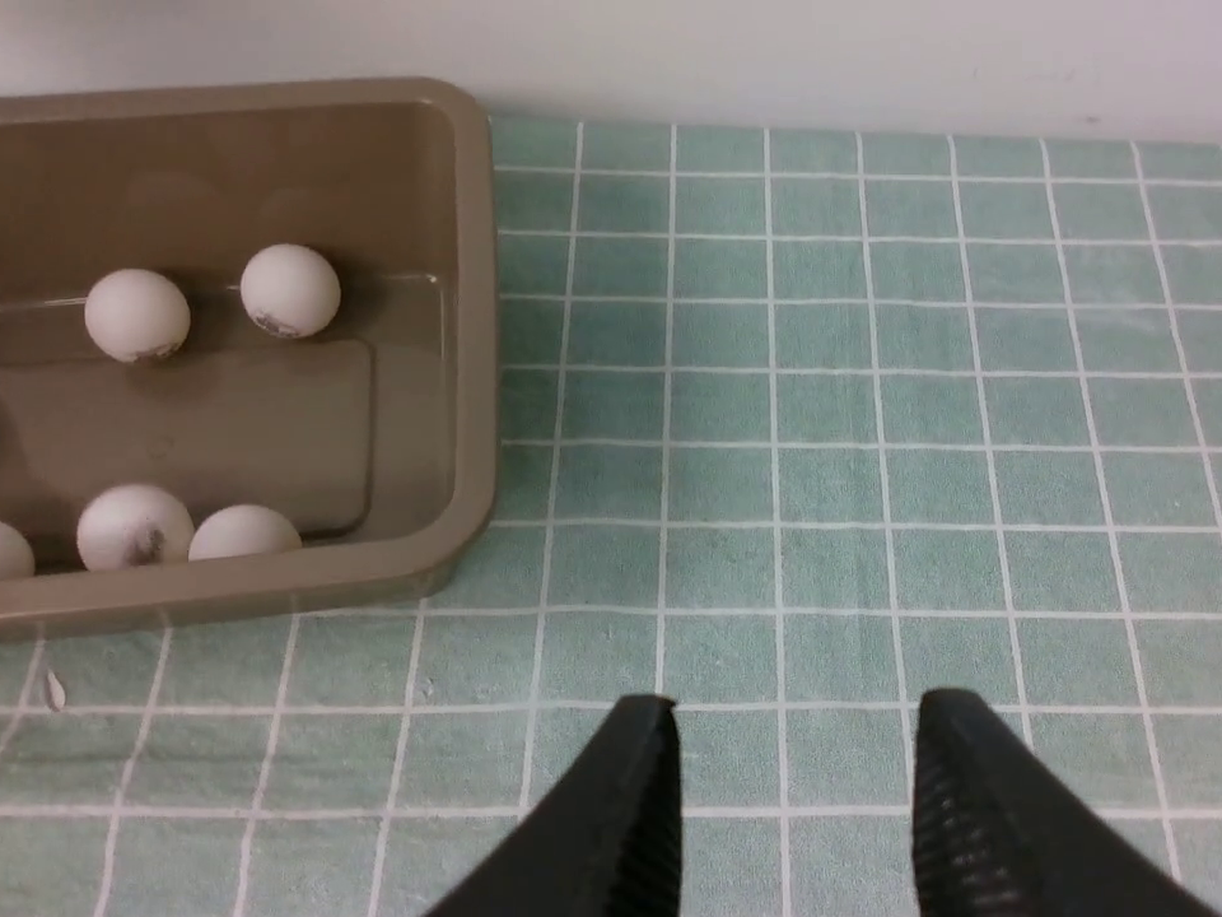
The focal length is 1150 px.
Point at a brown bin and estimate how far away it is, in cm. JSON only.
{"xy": [332, 428], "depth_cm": 50.8}
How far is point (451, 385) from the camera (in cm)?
52.2
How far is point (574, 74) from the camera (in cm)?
59.3
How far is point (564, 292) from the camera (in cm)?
55.1
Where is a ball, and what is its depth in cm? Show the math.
Position in the image: (287, 282)
Opposite edges: (269, 333), (311, 250)
Span in pixels = sqrt((311 - 269)**2 + (333 - 250)**2) = 93 px
Actual span ~ 4.1 cm
Depth = focal length * actual span / span in pixels = 1150 * 4.1 / 93 = 50.7 cm
